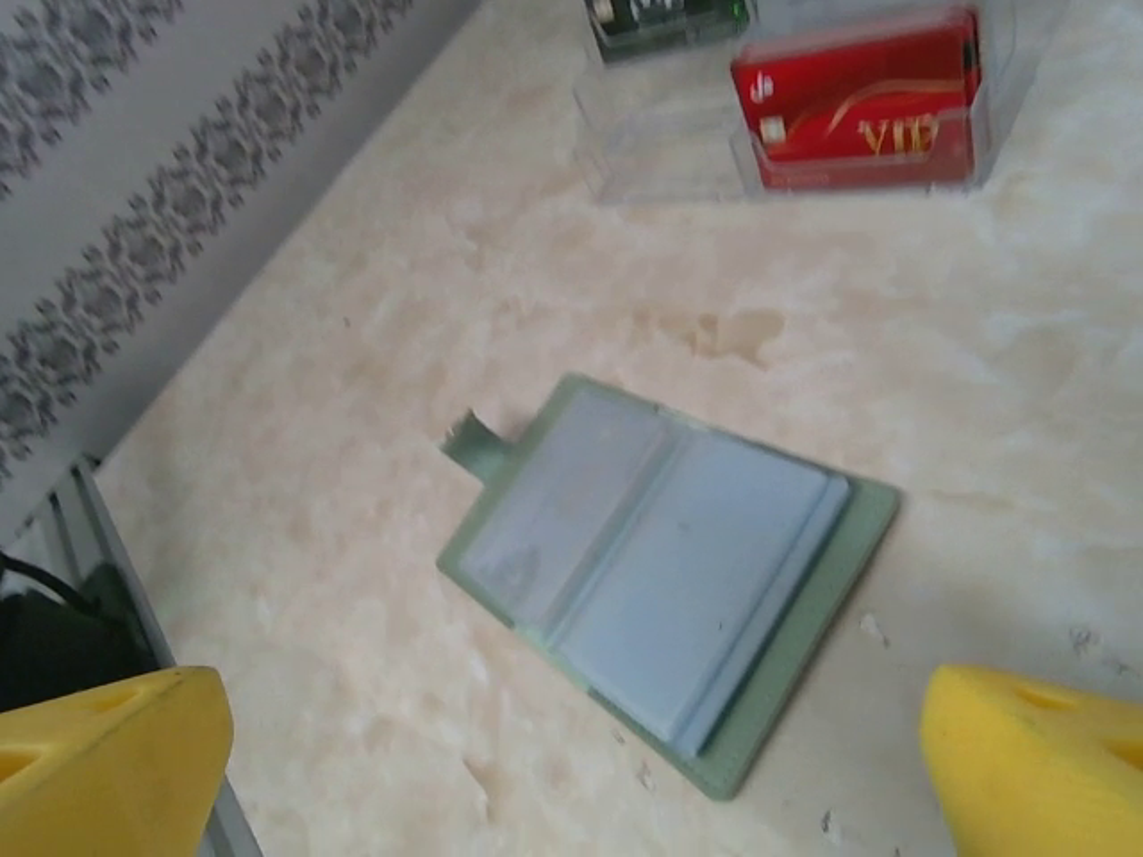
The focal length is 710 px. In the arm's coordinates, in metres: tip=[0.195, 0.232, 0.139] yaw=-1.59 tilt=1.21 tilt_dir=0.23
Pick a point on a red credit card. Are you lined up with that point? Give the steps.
Red credit card: pixel (879, 90)
Going straight down, the gripper lands at: (844, 842)
Error right in the image ≈ 0.083 m
Error up in the image ≈ 0.227 m
Image right, in the arm's axes = (cos(yaw), sin(yaw)) = (cos(-1.59), sin(-1.59)) = (-0.019, -1.000)
Image up, in the arm's axes = (-sin(yaw), cos(yaw)) = (1.000, -0.019)
Move = error right × image right + error up × image up = 0.083 × (-0.019, -1.000) + 0.227 × (1.000, -0.019) = (0.225, -0.087) m
Goal = tip + move = (0.195, 0.232) + (0.225, -0.087) = (0.420, 0.145) m
Distance to move = √(0.225² + (-0.087)²) = 0.241 m
Lined up (within 0.02 m)? 0.241 ≥ 0.02, so no
